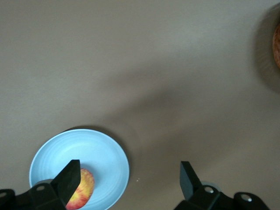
(1) Let me know the depth of the apple at x=83, y=192.
Solution: 319 millimeters
(2) Depth-wise, point x=137, y=51 or point x=56, y=189: which comes first?
Solution: point x=56, y=189
(3) Point x=7, y=49: less than 100 millimeters from camera?
Solution: no
(4) Can you tell me whether point x=127, y=162 or point x=261, y=53 is closer to the camera?
Solution: point x=127, y=162
